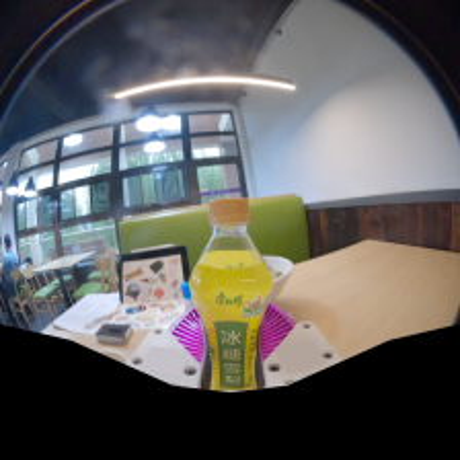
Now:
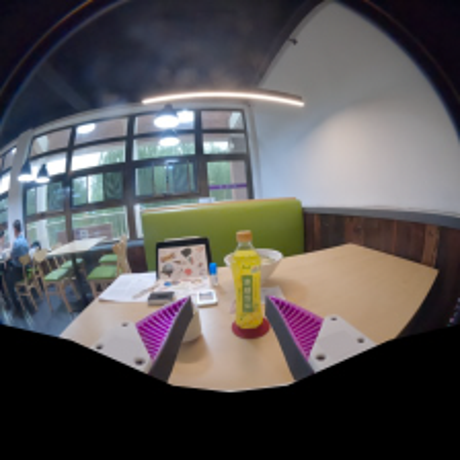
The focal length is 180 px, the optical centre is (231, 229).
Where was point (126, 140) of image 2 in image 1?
[111, 150]
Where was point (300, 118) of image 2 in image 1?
[293, 108]
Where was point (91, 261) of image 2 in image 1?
[81, 278]
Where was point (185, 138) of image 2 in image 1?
[173, 144]
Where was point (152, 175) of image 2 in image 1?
[140, 185]
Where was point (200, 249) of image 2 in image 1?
[174, 262]
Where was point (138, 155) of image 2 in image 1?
[125, 164]
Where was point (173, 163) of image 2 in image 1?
[161, 170]
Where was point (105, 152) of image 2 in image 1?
[92, 164]
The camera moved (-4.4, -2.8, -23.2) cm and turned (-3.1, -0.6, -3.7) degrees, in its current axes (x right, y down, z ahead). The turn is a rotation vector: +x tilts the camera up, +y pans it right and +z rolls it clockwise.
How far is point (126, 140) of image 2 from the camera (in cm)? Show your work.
Match in image 1: (111, 150)
Lens distortion: too large to triangulate
Depth by eye ≈ 255.0 cm
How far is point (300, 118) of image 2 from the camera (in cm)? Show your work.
Match in image 1: (293, 108)
Lens distortion: too large to triangulate
Depth by eye ≈ 161.8 cm
